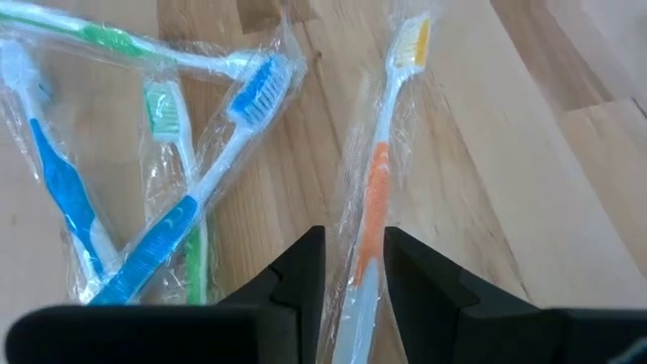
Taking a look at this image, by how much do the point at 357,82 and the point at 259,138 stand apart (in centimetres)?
5.4

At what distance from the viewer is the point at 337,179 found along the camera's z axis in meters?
0.141

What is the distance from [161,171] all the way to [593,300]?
0.596 ft

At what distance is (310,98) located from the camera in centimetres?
15.5

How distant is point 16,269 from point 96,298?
0.152 ft

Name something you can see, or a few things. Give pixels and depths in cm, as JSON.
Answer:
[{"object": "orange-handled toothbrush", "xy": [376, 182], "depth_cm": 14.0}]

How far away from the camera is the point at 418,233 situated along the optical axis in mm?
132

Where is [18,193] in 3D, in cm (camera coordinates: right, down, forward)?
(-13.4, 0.5, 14.3)

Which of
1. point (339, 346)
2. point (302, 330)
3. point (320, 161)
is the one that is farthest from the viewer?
point (320, 161)

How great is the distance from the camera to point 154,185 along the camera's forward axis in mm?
142

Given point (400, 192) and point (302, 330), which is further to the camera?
point (400, 192)

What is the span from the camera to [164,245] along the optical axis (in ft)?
0.410

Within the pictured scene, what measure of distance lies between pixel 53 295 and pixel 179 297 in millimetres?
52

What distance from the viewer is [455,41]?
0.164m

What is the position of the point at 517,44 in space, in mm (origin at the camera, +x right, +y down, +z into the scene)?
(97, -69, 162)

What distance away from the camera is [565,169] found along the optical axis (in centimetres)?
14.0

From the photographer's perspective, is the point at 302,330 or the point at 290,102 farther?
the point at 290,102

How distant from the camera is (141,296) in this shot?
122mm
